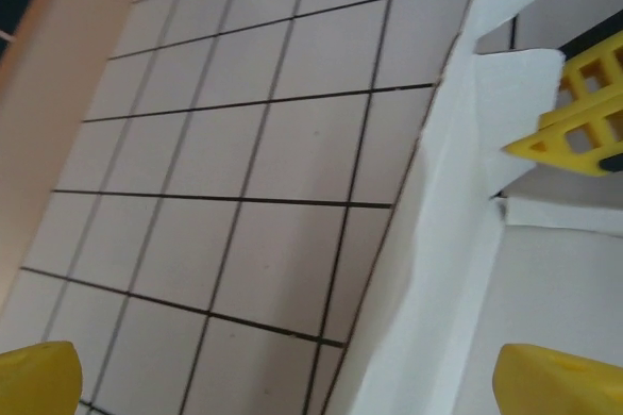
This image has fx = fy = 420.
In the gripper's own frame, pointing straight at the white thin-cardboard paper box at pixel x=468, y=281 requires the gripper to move down.
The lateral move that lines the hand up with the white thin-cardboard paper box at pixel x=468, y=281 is 10cm to the right.
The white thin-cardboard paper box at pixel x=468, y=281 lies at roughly 24cm from the camera.
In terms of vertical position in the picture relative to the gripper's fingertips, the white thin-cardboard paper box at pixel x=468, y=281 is further up.
